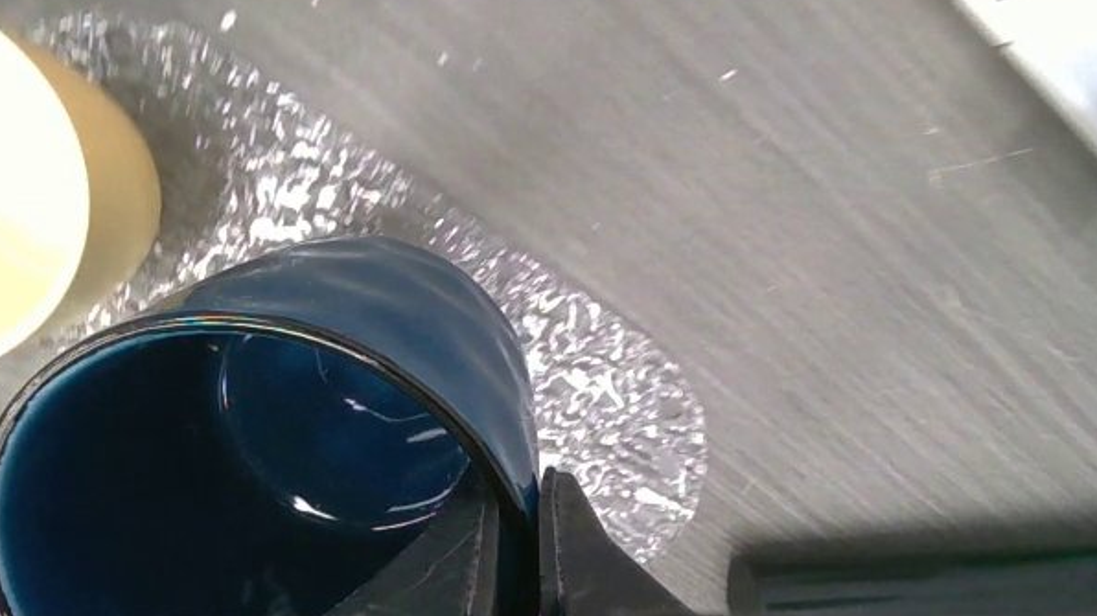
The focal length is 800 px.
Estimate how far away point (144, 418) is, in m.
0.155
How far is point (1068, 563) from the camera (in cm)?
33.0
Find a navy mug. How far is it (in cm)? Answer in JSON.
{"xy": [236, 447], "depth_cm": 18.3}
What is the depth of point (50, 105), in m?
0.164
